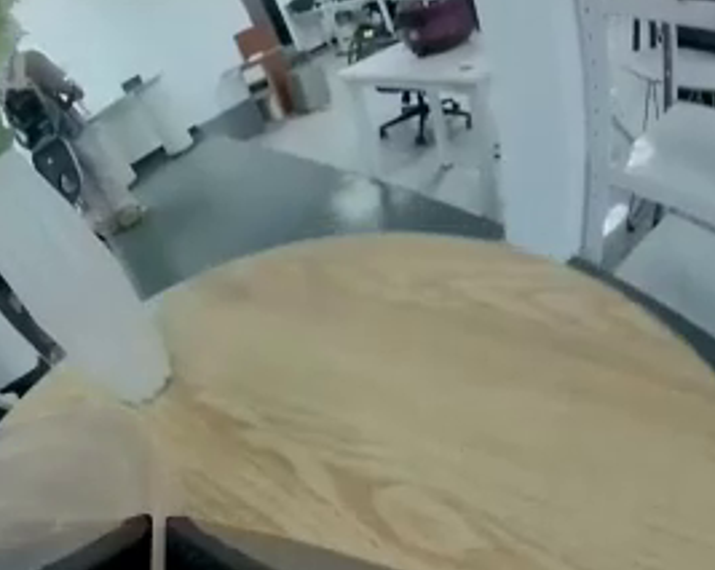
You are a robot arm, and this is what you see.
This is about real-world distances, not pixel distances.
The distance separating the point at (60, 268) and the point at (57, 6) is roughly 4230 millimetres.
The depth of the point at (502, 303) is 270 millimetres.
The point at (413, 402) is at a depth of 227 millimetres.
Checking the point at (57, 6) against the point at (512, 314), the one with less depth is the point at (512, 314).
